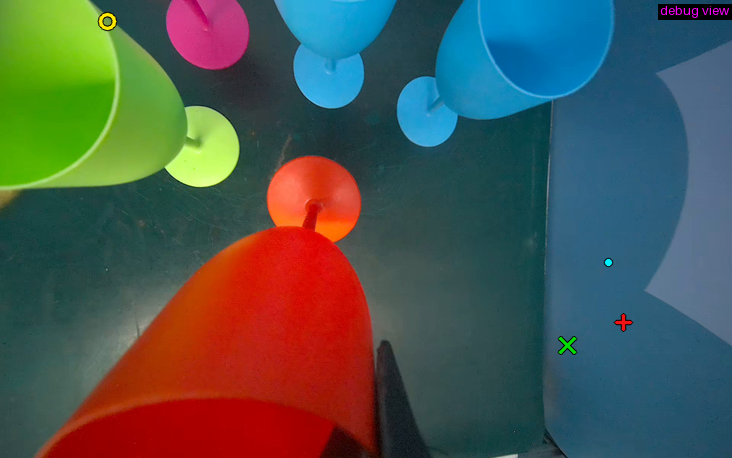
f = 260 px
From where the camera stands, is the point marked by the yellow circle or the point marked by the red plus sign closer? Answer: The point marked by the yellow circle, it seems.
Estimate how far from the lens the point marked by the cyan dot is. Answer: The point marked by the cyan dot sits about 31.8 centimeters away.
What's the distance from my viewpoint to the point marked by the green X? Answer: 34.8 centimeters or so.
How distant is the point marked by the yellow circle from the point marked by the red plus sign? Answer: I'd say 49.5 centimeters.
